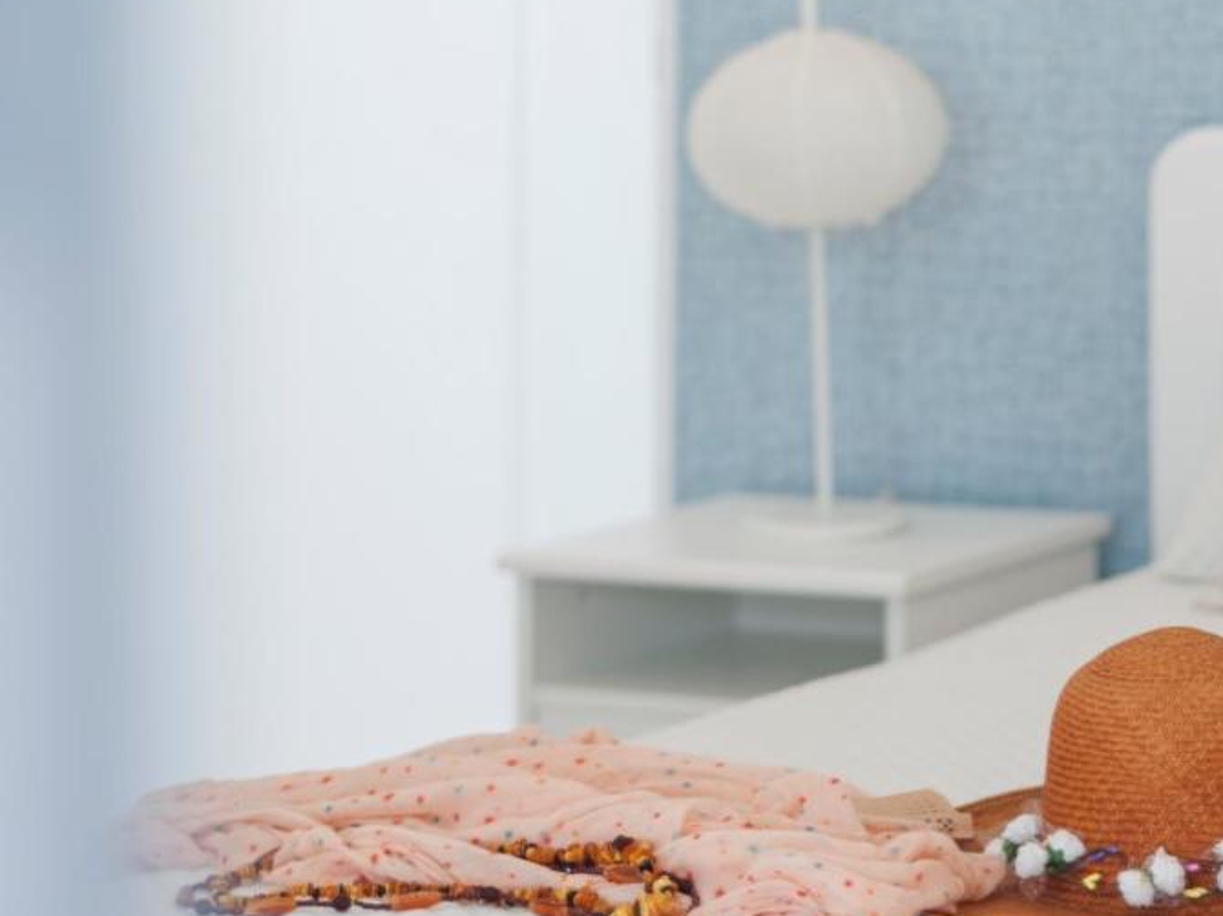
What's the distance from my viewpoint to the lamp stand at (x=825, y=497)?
I'd estimate 4.395m.
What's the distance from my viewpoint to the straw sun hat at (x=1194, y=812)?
I'd estimate 2.663m.
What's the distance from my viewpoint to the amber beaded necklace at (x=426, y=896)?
I'd estimate 2.683m.
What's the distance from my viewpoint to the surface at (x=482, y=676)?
I'd estimate 4.720m.
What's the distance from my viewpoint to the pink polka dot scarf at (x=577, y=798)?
I'd estimate 2.796m.
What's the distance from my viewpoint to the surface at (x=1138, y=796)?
I'd estimate 2.668m.
